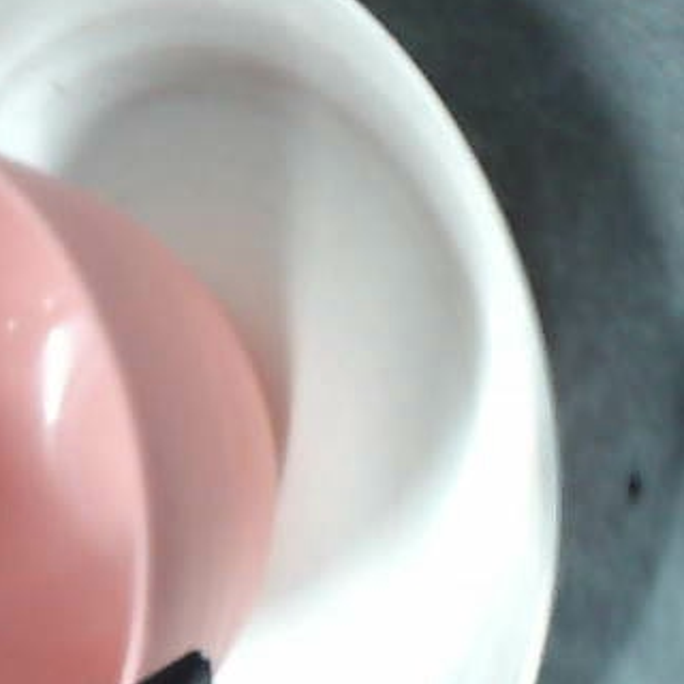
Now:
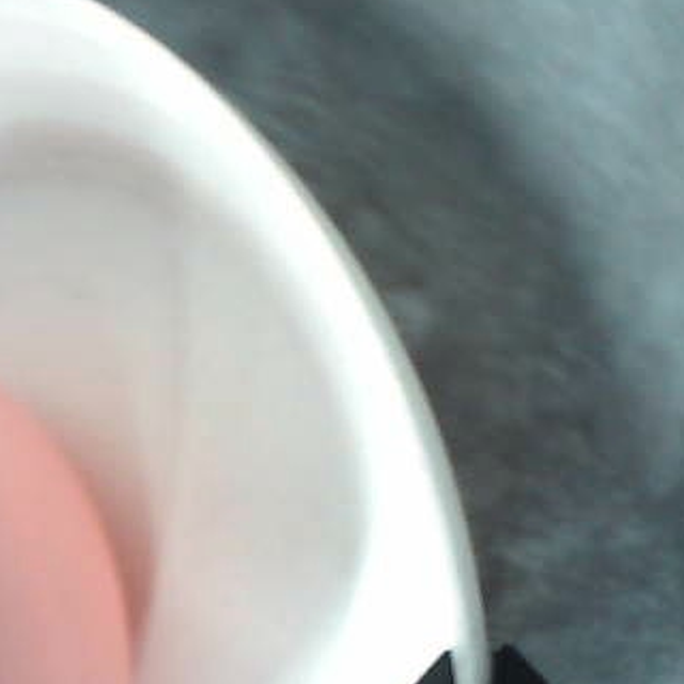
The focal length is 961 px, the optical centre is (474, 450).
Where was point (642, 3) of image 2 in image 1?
out of view
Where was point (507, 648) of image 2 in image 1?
on the gripper
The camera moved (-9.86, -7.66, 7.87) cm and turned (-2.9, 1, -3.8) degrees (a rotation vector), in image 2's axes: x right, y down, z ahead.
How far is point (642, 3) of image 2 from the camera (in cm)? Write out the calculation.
Same point in image 1: out of view, so can't triangulate
Estimated depth ≈ 11.5 cm
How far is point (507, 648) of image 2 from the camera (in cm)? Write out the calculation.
Same point in image 1: it moves with the camera, so can't triangulate
Estimated depth ≈ 12.0 cm
